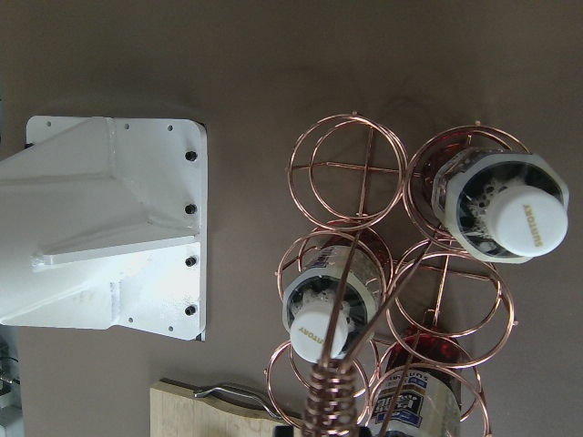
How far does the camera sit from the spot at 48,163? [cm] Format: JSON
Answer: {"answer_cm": 43.9}
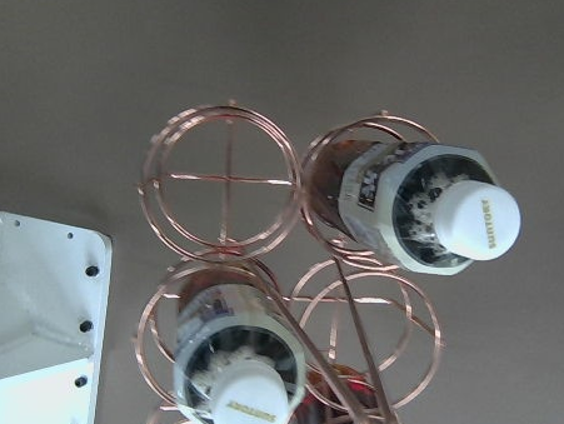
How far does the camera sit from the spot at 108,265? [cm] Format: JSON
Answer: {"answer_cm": 59.0}
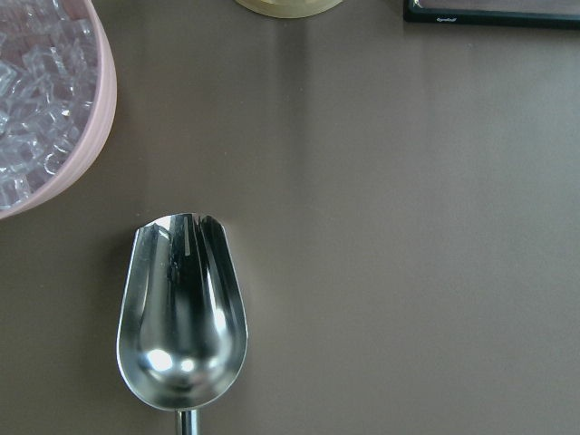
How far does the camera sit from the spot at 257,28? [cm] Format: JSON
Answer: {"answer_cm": 35.0}
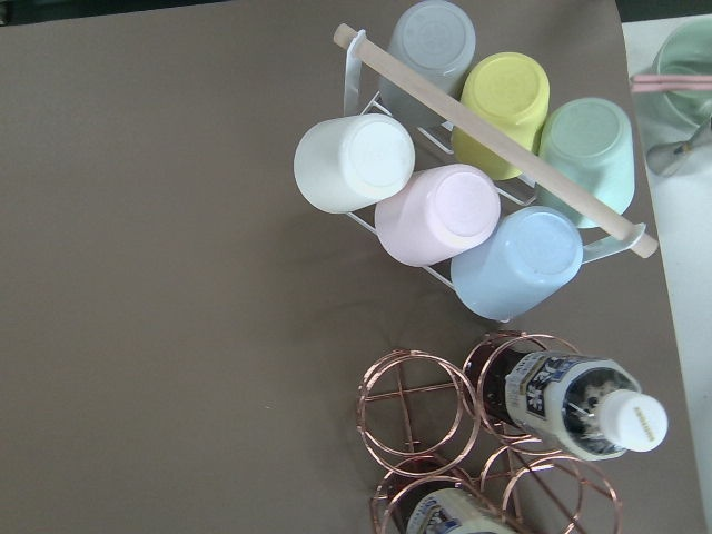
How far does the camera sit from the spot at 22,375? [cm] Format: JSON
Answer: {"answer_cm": 49.9}
